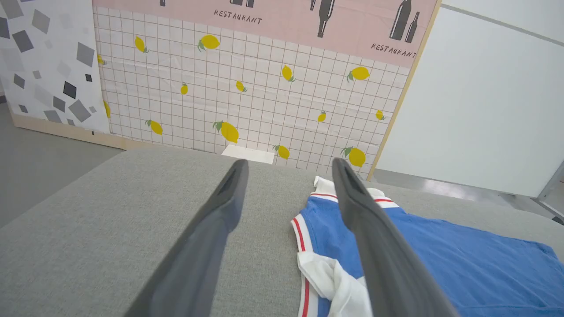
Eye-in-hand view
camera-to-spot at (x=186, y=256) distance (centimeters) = 6.1
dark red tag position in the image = not in the image
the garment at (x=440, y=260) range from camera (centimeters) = 29.2
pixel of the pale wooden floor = not in the image
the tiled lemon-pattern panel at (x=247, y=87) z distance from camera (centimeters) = 88.5
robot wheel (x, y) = no robot wheel in view
